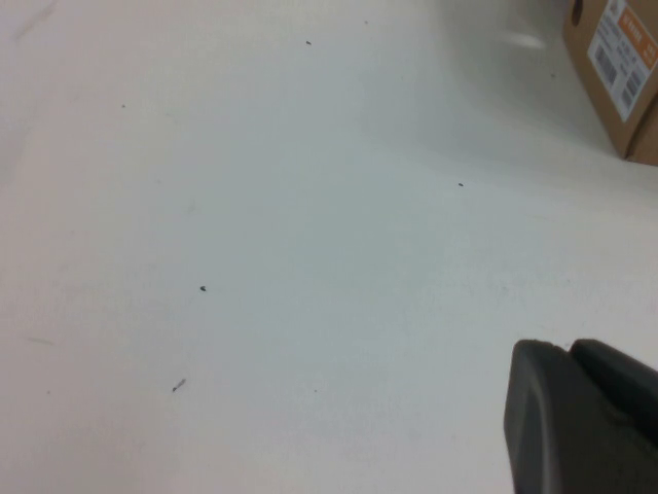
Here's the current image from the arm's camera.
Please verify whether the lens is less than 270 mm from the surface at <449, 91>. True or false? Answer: False.
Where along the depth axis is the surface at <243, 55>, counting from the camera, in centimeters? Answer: 44.3 cm, roughly.
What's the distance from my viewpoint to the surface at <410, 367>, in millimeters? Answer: 265 mm from the camera.
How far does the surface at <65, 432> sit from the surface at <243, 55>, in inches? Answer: I get 12.0 in.
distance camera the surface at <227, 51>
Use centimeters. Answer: Estimated at 44.3 cm.
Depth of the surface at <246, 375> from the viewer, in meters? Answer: About 0.251 m from the camera.
